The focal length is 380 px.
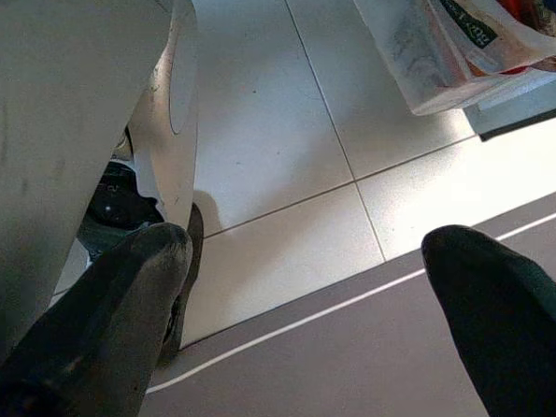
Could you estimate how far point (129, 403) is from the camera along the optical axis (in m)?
0.073

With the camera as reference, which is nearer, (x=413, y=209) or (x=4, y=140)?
(x=4, y=140)

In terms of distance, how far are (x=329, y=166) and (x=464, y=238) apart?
534 mm

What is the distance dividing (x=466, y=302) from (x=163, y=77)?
0.519ft

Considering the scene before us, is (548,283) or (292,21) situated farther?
(292,21)

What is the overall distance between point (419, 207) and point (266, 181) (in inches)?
9.87

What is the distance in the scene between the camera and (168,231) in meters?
0.093

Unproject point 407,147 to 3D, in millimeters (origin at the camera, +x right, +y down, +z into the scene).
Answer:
(213, -101, 624)

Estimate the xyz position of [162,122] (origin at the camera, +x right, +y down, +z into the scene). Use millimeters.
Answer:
(-60, -45, 194)

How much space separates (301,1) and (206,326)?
0.536 m

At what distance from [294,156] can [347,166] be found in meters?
0.087

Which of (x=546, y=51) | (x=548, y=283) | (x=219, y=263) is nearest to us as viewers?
(x=548, y=283)

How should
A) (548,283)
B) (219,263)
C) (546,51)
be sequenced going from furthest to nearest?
(219,263)
(546,51)
(548,283)

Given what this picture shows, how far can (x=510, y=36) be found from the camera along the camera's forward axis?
28.0 cm

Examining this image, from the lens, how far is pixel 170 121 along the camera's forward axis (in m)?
0.199

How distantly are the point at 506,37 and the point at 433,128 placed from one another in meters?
0.354

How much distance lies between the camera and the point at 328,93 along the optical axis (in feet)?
2.013

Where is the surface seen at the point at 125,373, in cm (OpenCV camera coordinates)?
(-2.7, 3.0, 6.9)

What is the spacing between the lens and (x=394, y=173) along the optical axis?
2.036 feet

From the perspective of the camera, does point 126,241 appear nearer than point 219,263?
Yes

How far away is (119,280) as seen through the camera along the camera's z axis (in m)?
0.068

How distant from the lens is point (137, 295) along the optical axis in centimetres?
7.2

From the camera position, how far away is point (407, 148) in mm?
624
